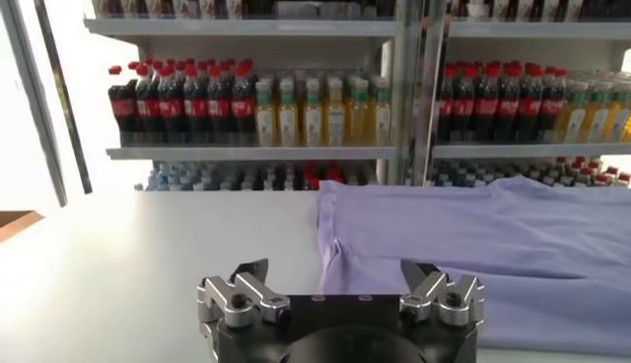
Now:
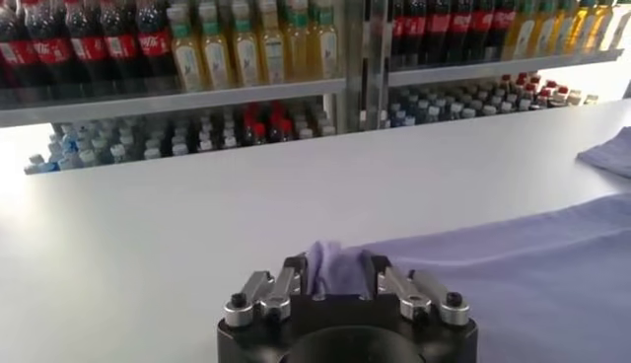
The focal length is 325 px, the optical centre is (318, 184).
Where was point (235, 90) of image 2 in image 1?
[299, 148]
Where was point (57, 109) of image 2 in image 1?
[162, 150]
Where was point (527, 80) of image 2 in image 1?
[585, 164]
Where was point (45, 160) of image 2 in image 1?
[144, 187]
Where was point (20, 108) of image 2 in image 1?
[138, 147]
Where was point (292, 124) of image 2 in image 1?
[344, 182]
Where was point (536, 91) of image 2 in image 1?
[594, 176]
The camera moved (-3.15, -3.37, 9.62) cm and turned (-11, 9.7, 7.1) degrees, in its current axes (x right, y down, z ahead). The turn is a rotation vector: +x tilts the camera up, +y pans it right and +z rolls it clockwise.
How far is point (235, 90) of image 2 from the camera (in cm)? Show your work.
Match in image 1: (299, 148)
Lens distortion: small
Without the rotation = (299, 148) rotated by (11, -9.7, -7.1) degrees = (232, 87)
Shift in x = 232 − 235 = -3 px, too small to triangulate
Depth by eye ≈ 83.4 cm
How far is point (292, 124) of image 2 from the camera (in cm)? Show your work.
Match in image 1: (344, 182)
Lens distortion: small
Without the rotation = (344, 182) rotated by (11, -9.7, -7.1) degrees = (284, 119)
Shift in x = 284 − 292 = -8 px, too small to triangulate
Depth by eye ≈ 98.2 cm
